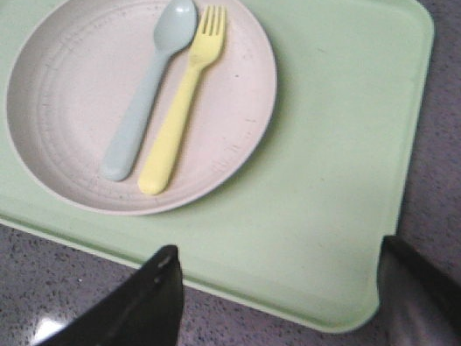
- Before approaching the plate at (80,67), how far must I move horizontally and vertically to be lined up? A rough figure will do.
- left: 16 centimeters, then up: 1 centimeter
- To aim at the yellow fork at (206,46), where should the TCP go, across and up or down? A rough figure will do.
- left: 6 centimeters, then up: 3 centimeters
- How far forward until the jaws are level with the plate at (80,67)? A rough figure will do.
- 25 centimeters
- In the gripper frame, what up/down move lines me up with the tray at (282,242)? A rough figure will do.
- down: 9 centimeters
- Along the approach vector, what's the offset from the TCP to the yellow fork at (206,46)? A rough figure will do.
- 26 centimeters
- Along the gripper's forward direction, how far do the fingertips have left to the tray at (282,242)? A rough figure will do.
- 16 centimeters
